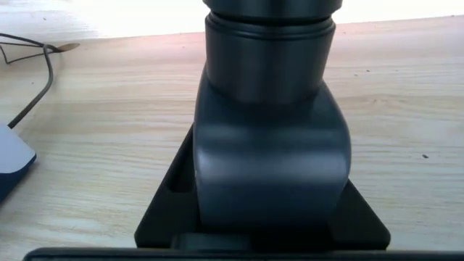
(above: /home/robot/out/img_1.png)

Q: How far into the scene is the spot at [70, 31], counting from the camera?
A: 18.1 inches
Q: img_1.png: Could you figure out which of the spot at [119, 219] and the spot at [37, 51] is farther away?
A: the spot at [37, 51]
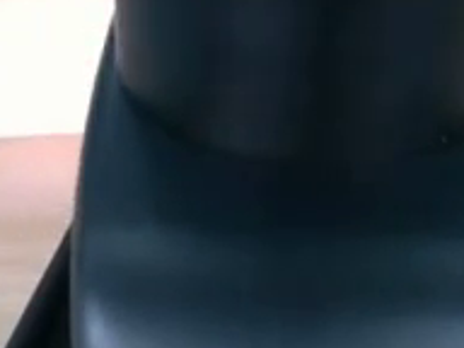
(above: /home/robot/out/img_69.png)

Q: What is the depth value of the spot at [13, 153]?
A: 20.0 inches
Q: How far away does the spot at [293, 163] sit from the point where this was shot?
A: 2.5 inches
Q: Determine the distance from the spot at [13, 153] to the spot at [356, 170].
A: 18.5 inches
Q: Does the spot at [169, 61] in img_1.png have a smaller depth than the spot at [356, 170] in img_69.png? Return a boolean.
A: false
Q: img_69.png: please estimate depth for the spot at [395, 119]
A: 2.5 inches
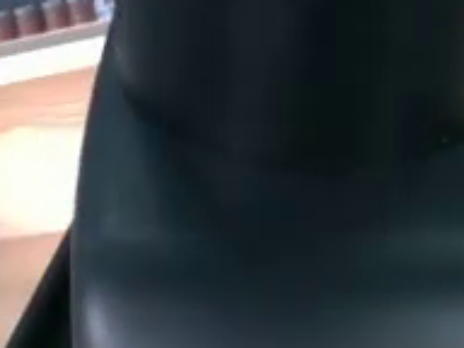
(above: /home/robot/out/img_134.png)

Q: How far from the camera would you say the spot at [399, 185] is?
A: 2.5 inches
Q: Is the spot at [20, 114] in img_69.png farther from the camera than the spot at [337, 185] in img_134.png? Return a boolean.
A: true
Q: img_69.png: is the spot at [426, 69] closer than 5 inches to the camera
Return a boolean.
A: true
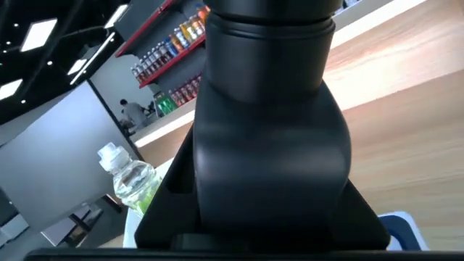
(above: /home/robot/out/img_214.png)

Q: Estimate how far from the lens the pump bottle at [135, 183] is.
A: 14.1 inches
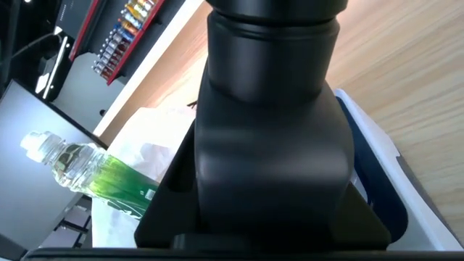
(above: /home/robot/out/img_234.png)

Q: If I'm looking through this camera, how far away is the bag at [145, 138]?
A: 15.3 inches
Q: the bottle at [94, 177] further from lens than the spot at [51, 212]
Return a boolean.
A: false
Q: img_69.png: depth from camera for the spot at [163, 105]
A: 2.7 inches
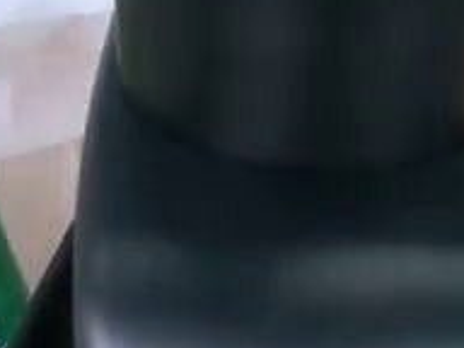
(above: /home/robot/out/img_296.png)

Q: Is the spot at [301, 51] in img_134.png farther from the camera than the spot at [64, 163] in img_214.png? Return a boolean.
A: false
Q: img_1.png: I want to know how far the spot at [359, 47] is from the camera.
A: 12.4 inches
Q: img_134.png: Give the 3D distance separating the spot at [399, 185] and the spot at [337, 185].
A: 0.2 inches
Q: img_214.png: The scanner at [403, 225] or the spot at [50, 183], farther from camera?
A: the spot at [50, 183]
